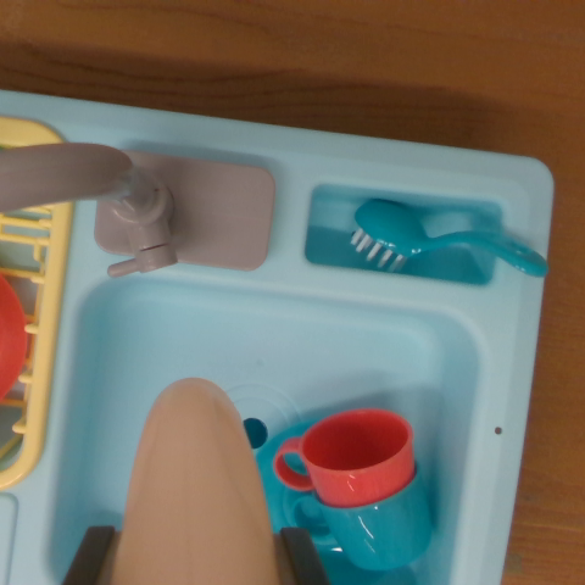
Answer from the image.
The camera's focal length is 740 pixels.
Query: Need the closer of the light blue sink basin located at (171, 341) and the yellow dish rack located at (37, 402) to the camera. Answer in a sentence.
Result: From the camera's viewpoint, the closer of the light blue sink basin located at (171, 341) and the yellow dish rack located at (37, 402) is the yellow dish rack.
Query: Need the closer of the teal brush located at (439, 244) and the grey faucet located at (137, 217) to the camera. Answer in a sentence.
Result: From the camera's viewpoint, the closer of the teal brush located at (439, 244) and the grey faucet located at (137, 217) is the grey faucet.
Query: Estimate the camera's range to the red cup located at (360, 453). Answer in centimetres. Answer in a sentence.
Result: The camera sees the red cup located at (360, 453) at a depth of 40.8 cm.
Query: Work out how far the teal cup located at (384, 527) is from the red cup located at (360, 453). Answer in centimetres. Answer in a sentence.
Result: The actual distance between the teal cup located at (384, 527) and the red cup located at (360, 453) is close to 4.2 cm.
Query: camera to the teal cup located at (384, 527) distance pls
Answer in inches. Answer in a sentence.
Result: From the lens, the teal cup located at (384, 527) is about 15.0 in away.
